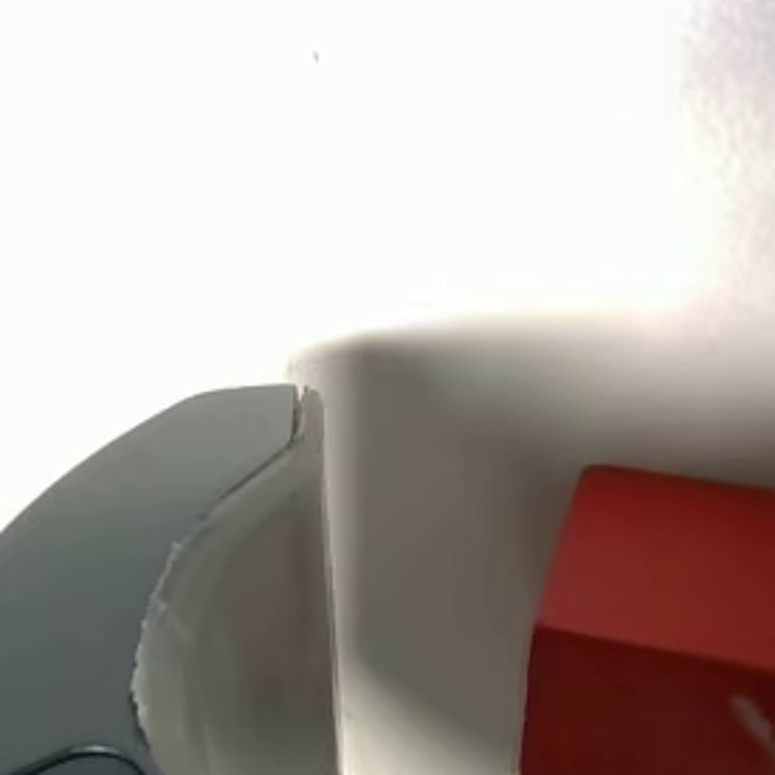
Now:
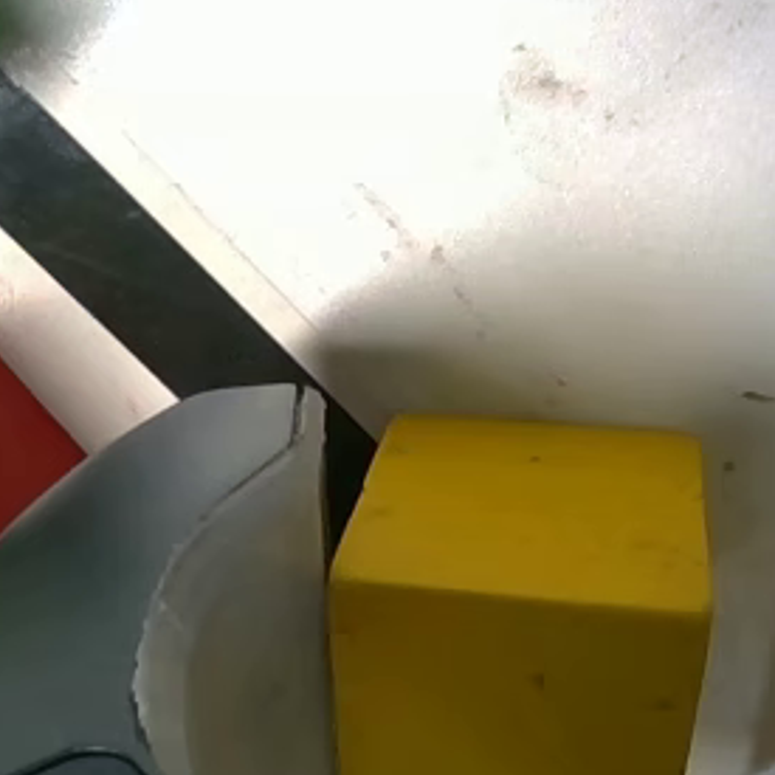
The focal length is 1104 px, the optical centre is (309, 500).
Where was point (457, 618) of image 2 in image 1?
moved
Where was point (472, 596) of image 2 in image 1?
moved
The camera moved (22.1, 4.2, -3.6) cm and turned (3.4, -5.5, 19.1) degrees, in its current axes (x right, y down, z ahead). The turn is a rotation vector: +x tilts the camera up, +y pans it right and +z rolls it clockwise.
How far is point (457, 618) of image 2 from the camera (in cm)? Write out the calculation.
In image 1: it moved, so can't triangulate
Depth ≈ 11.4 cm
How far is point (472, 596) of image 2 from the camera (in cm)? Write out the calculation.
In image 1: it moved, so can't triangulate
Depth ≈ 11.3 cm
